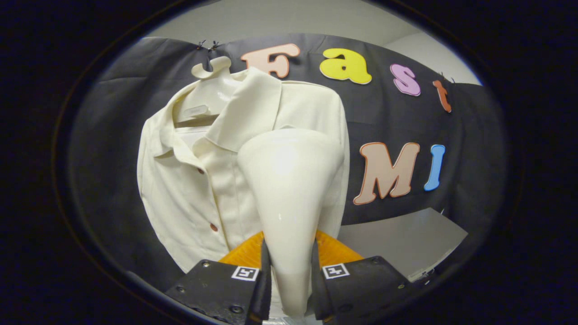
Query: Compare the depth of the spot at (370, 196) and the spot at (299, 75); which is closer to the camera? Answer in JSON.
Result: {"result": "spot at (299, 75)"}
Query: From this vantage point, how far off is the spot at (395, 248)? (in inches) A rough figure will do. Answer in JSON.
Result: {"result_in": 11}
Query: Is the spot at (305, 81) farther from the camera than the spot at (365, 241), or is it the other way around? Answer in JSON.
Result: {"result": "spot at (305, 81)"}
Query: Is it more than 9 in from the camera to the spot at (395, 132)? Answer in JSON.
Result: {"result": true}
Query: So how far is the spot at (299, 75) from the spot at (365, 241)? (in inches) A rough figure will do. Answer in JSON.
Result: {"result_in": 28}
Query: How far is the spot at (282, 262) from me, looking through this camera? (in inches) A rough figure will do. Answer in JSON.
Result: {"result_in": 4}
